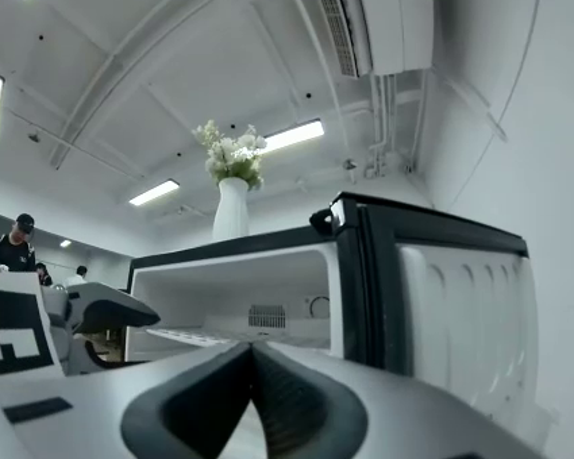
<question>Which is further off, the spot at (91,128) or the spot at (411,158)?</question>
<answer>spot at (411,158)</answer>
<question>So how far away from us is the spot at (77,181) in this picture in m? Leave out the unit.</question>
<answer>2.75</answer>
<question>Tell me the distance between the spot at (242,284) and the spot at (415,153). Use m. Leave out the unit.</question>
<answer>3.40</answer>
<question>please estimate depth for the spot at (424,216)
Use m. Leave out the unit.</question>
<answer>0.16</answer>
<question>How much greater is the camera distance to the spot at (254,105) than to the spot at (242,284) in m? Leave out the unit.</question>
<answer>1.97</answer>
<question>Checking: how far is the spot at (415,153) from my camera right now in m? Leave out the unit.</question>
<answer>2.79</answer>
